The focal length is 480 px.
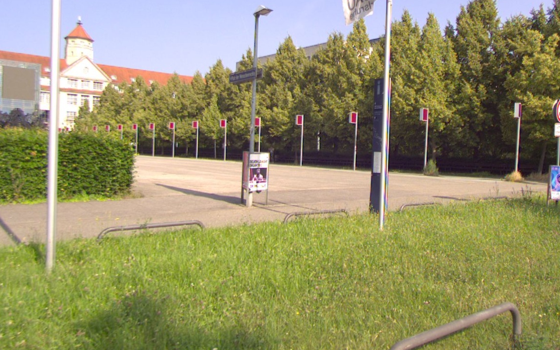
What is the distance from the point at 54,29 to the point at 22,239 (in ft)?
11.7

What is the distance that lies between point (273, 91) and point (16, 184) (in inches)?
1667

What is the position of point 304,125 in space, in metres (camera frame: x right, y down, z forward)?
(2.21, -4.22, 42.52)

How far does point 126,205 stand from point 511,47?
29681mm

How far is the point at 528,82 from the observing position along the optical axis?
25481mm

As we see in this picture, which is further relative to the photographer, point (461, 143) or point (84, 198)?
point (461, 143)

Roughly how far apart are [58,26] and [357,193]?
11070 millimetres

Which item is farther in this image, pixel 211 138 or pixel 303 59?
pixel 211 138

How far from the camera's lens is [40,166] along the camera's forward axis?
1110 cm

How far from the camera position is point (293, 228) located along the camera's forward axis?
7.55 meters

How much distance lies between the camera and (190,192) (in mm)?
13757

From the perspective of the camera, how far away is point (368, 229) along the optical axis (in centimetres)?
708

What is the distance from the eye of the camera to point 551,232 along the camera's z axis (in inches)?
319

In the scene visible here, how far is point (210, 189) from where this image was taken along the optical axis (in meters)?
14.6

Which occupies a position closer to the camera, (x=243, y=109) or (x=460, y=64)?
(x=460, y=64)

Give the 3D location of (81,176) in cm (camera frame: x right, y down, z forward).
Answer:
(-456, 2, 1151)

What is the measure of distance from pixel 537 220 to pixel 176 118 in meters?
57.8

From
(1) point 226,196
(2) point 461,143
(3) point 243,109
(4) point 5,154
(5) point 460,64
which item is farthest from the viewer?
(3) point 243,109

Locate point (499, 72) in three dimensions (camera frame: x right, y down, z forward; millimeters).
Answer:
(14435, -6466, 30659)

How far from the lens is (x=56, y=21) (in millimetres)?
5074

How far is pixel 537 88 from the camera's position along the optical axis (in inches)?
994

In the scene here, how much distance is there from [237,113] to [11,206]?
42128mm

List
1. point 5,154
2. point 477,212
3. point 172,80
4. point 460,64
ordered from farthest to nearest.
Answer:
1. point 172,80
2. point 460,64
3. point 5,154
4. point 477,212
